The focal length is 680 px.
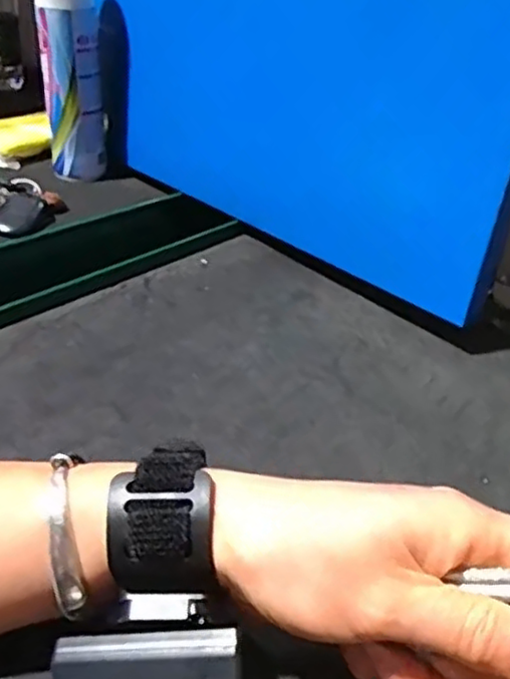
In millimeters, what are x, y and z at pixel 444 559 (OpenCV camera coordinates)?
(61, 70, 217)

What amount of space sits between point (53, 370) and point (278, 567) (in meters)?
0.248

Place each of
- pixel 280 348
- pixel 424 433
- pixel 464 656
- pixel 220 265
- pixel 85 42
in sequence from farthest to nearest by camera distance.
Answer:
1. pixel 85 42
2. pixel 220 265
3. pixel 280 348
4. pixel 424 433
5. pixel 464 656

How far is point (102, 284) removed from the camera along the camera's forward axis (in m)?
0.503

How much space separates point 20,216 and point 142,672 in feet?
1.457

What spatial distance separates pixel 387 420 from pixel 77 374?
189mm

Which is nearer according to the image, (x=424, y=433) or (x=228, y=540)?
(x=228, y=540)

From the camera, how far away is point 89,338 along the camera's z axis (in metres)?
0.452

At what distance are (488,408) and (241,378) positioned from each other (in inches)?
6.07

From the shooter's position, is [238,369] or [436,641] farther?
[238,369]

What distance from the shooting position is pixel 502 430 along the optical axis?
406 mm

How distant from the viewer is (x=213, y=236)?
57.5 centimetres

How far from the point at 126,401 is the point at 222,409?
0.183 feet

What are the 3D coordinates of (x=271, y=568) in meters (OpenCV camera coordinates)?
(0.005, 0.072, 0.215)

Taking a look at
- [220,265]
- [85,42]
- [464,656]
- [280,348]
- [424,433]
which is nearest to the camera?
[464,656]

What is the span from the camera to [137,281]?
1.690 ft

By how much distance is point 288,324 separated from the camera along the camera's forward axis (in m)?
0.484

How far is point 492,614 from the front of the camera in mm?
209

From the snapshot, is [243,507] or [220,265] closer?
[243,507]

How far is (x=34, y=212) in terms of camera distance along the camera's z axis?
58.9 centimetres

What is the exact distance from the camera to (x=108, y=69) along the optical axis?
0.643 m

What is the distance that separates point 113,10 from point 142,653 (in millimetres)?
589

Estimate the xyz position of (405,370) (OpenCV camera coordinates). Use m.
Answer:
(0.100, 0.021, 0.455)
